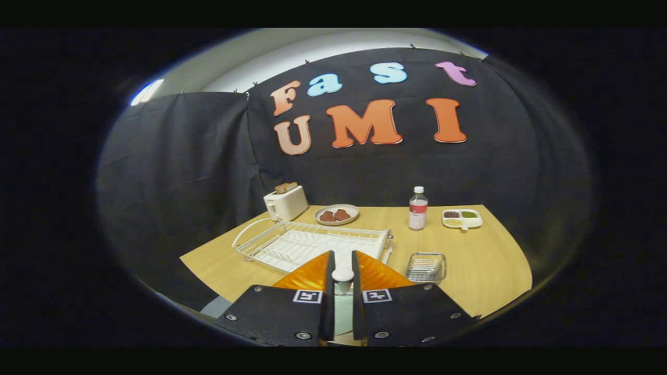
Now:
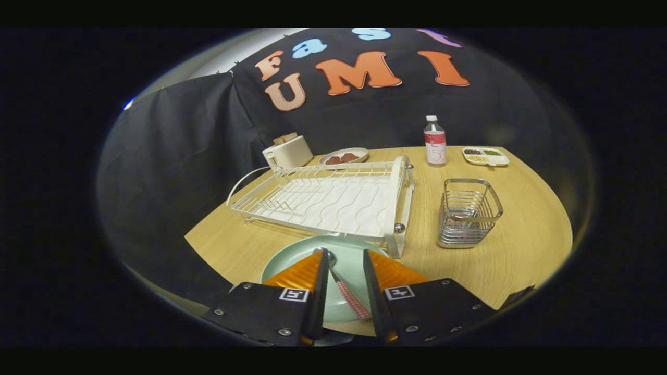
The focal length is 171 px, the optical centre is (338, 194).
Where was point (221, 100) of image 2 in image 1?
[231, 127]
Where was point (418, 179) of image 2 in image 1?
[397, 243]
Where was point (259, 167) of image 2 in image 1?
[255, 203]
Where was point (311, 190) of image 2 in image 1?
[307, 240]
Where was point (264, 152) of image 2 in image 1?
[266, 198]
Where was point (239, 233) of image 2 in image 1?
[239, 269]
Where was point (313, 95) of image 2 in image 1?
[318, 144]
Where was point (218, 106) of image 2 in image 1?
[226, 135]
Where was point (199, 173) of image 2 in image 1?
[199, 198]
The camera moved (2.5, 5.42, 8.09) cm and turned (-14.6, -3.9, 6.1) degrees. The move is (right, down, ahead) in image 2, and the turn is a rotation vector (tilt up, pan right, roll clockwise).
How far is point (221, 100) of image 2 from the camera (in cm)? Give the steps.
In image 1: (231, 127)
Lens distortion: too large to triangulate
Depth: about 80.5 cm
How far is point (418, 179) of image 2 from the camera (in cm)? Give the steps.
In image 1: (397, 243)
Lens distortion: too large to triangulate
Depth: about 41.2 cm
